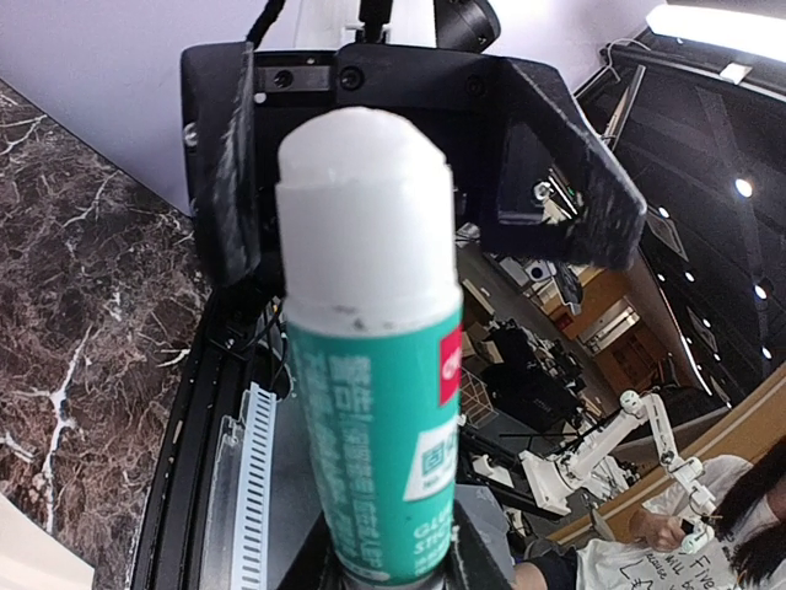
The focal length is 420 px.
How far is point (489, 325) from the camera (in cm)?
392.0
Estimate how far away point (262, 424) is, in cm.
47.3
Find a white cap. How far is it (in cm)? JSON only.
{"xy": [364, 193], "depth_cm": 4.3}
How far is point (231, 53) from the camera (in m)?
0.092
